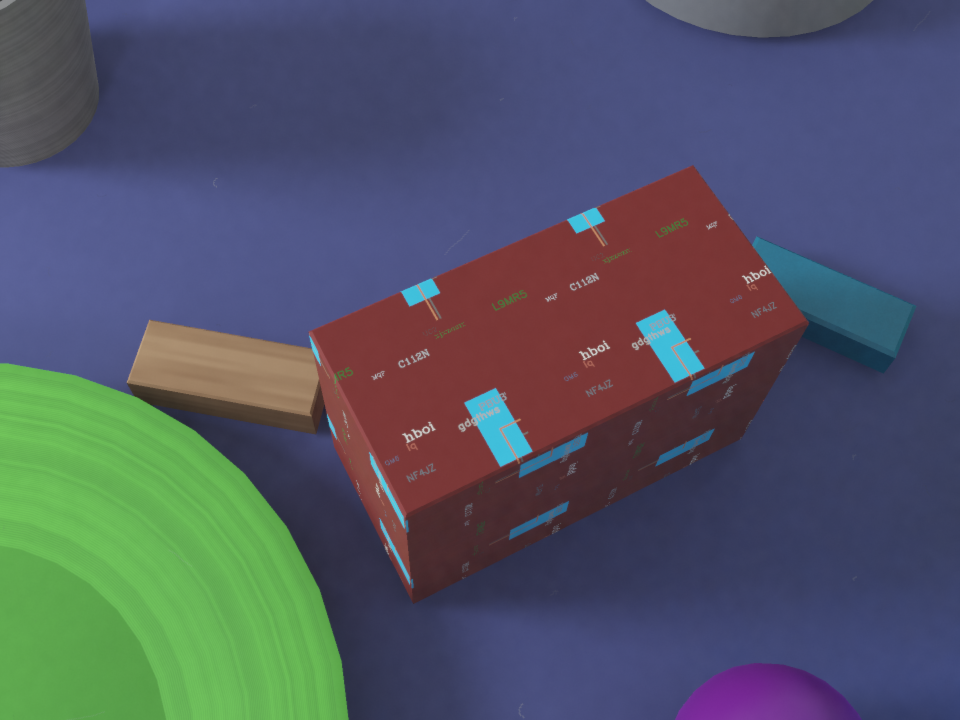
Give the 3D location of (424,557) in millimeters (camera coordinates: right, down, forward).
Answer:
(-16, 56, 326)

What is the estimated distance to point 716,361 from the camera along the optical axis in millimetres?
311

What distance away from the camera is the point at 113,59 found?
45.9 centimetres

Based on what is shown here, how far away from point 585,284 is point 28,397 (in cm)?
18.4

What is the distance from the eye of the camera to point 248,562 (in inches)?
13.77

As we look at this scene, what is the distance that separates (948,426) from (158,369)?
0.879 ft

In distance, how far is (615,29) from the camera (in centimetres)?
47.3

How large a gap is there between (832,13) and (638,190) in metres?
0.184

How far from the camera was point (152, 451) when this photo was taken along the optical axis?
0.364 m

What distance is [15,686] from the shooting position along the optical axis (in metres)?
0.345

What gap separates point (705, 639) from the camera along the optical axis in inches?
14.21

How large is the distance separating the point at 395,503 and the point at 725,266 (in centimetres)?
11.4

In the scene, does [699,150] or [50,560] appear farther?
[699,150]

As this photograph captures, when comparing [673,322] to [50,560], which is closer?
[673,322]

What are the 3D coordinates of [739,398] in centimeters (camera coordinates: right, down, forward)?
(7.8, 1.2, 34.8)

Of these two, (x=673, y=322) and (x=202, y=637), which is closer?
(x=673, y=322)

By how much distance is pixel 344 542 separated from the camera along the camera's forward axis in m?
0.372
